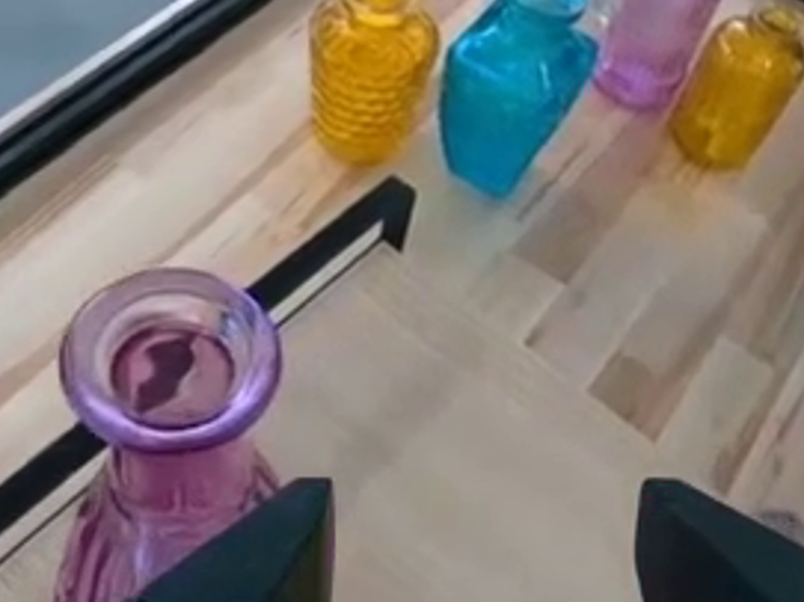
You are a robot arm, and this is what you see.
- In the sentence 'the flared lip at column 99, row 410 is ___ than the amber-yellow vase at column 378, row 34', which word makes the sentence false, bigger or smaller?
= bigger
- Counting the amber-yellow vase and the flared lip, how many lie further left in the image than the flared lip: one or none?
= none
- Interpolating halfway from the flared lip toward the amber-yellow vase, is the new point to the right or left of where you started?
= right
- If the items were listed from top to bottom as they appear in the image, would the flared lip come before the amber-yellow vase?
= no
- A slot cut to match the width of the flared lip is used for the amber-yellow vase. Is the slot too wide or too narrow for it?
= too narrow
